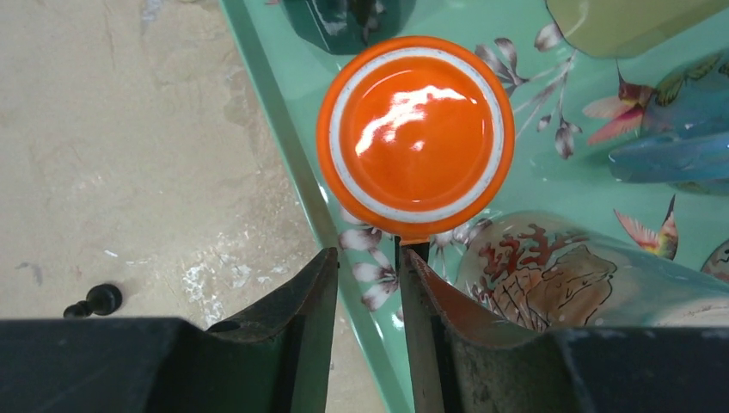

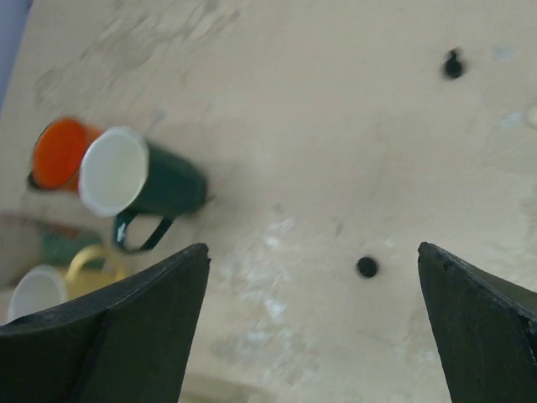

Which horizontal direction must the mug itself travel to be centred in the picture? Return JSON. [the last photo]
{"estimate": "right"}
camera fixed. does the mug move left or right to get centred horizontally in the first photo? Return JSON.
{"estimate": "left"}
